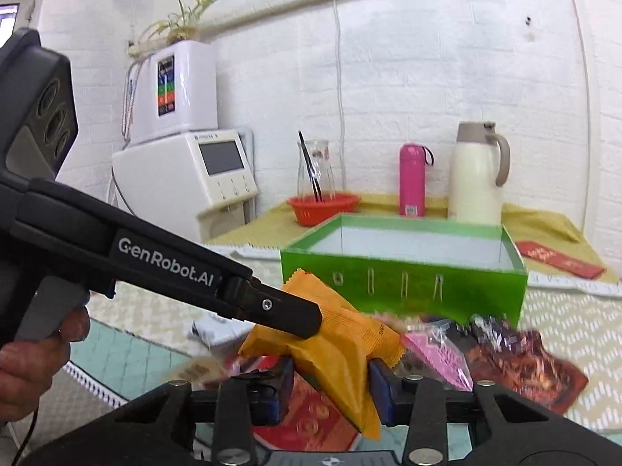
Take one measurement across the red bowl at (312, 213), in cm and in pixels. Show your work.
Physical size ≈ 14.9 cm
Edges: (294, 212), (356, 205)
Size in pixels = √((356 − 294)² + (212 − 205)²) = 62 px
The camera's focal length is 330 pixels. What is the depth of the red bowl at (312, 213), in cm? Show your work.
Distance from the camera = focal length × physical size ÷ size in pixels = 330 × 14.9 ÷ 62 = 79.3 cm
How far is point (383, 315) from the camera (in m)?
0.33
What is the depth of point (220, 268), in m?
0.10
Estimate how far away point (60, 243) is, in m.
0.06
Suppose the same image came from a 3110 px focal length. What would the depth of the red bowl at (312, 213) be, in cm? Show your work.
Distance from the camera = focal length × physical size ÷ size in pixels = 3110 × 14.9 ÷ 62 = 747.4 cm
